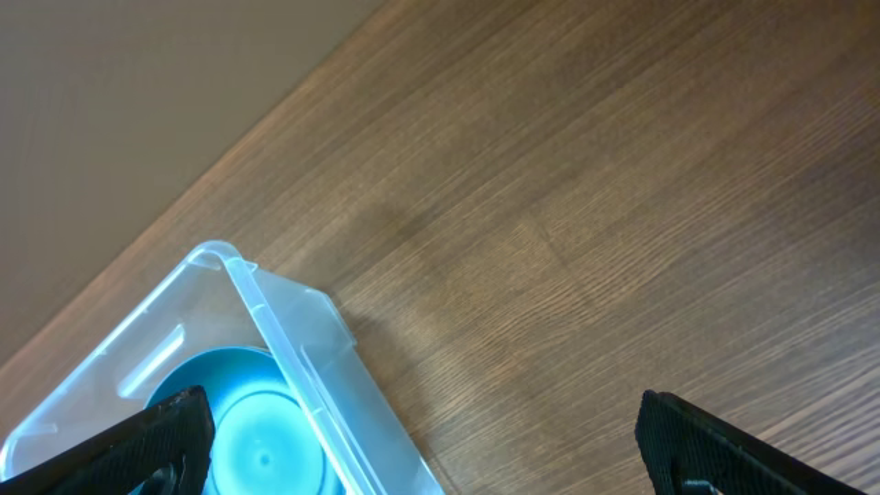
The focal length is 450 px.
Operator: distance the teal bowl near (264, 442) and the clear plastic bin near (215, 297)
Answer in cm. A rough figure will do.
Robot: The estimated distance from the clear plastic bin near (215, 297) to the teal bowl near (264, 442) is 13 cm.
